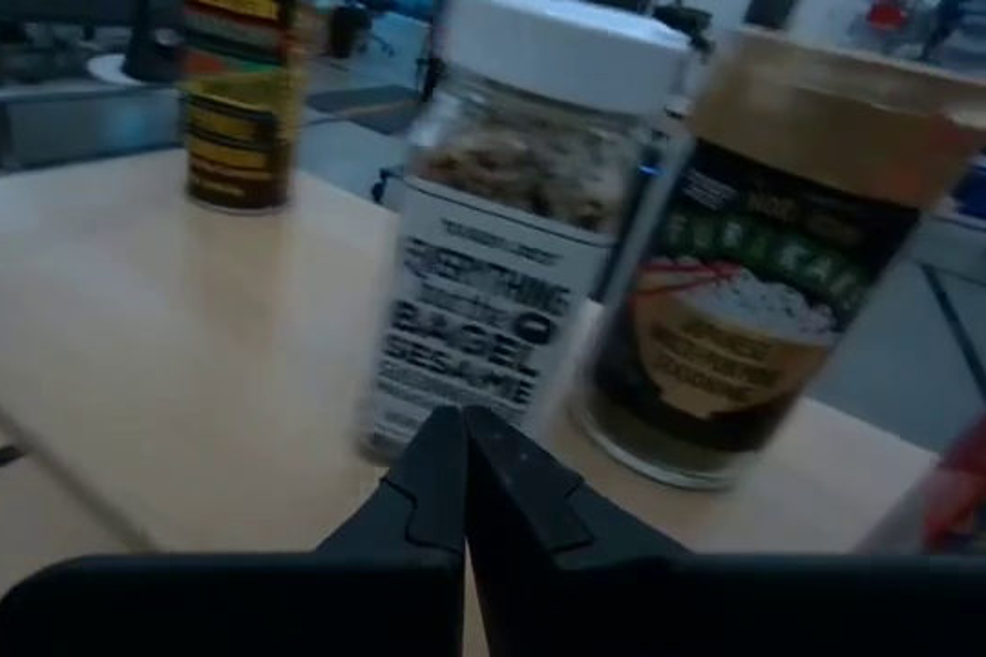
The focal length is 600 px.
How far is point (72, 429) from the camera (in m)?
0.14
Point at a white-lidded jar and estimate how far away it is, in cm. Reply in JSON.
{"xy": [563, 64], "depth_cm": 9.7}
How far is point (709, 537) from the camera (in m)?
0.15
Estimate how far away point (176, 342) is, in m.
0.18
